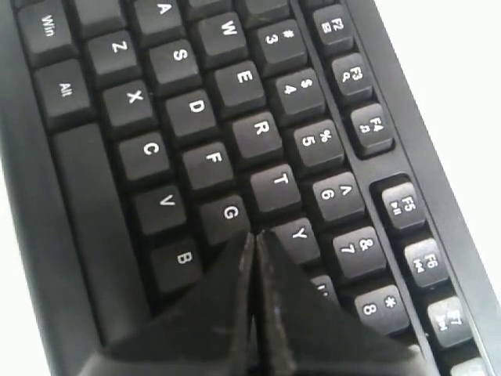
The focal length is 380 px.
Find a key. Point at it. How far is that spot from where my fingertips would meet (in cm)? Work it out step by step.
Where the fingertips would meet: at (254, 280), depth ≈ 12.0 cm
Key: at (49, 43), depth ≈ 13.4 cm
Ahead = object depth − fingertip depth = 13.4 − 12.0 = 1.4 cm
Right of the fingertips ≈ -7.0 cm
Down from the fingertips ≈ -7.8 cm
Straight-line distance = √(ahead² + right² + down²) = √(1.4² + (-7.0)² + (-7.8)²) = 10.6 cm
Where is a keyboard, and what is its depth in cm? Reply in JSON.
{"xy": [169, 127], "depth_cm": 13.1}
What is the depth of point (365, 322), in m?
0.120
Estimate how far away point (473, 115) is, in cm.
15.6
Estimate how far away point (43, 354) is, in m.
0.134
